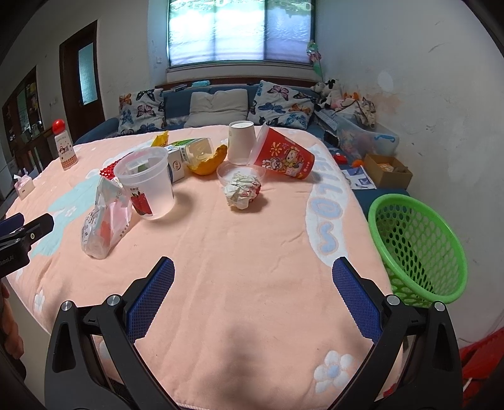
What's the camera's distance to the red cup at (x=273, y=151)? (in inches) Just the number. 13.0
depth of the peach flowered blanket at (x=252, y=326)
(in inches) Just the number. 6.6
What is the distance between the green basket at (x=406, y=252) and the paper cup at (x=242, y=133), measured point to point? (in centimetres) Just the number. 50.4
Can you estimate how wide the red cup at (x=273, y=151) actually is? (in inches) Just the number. 2.5
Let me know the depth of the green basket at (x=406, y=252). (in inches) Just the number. 15.0
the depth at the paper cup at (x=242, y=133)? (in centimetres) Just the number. 37.7
